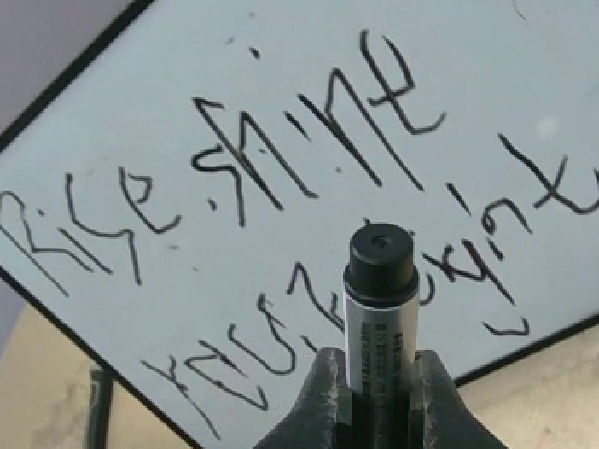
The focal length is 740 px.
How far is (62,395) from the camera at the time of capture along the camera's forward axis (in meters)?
0.653

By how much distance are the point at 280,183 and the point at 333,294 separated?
0.056 m

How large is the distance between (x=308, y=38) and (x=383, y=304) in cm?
18.0

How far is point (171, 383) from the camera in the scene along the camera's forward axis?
14.79 inches

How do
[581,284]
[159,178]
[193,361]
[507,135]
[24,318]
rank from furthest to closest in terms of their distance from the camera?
[24,318] → [193,361] → [159,178] → [581,284] → [507,135]

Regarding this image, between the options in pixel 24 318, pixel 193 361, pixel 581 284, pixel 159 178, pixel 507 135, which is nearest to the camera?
pixel 507 135

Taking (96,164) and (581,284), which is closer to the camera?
(581,284)

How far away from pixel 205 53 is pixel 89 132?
63mm

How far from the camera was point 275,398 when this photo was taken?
1.196 feet

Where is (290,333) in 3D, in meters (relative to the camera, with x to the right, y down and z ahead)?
(-0.003, 0.050, 0.340)

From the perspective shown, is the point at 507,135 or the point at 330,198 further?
the point at 330,198

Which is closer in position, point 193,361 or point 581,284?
point 581,284

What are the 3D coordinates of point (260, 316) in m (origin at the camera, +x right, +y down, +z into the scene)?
(-0.017, 0.042, 0.339)

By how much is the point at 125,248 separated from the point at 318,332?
0.092 metres

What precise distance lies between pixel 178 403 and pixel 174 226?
0.109 meters

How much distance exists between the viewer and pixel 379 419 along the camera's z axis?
11.6 cm

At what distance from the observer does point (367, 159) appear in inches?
11.18

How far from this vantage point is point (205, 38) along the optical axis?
0.901 ft

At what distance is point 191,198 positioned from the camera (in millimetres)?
312

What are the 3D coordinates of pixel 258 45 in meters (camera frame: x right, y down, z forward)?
(-0.013, -0.063, 0.271)

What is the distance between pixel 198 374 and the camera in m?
0.368

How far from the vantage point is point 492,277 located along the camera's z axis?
0.297 m

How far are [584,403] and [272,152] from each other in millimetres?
170
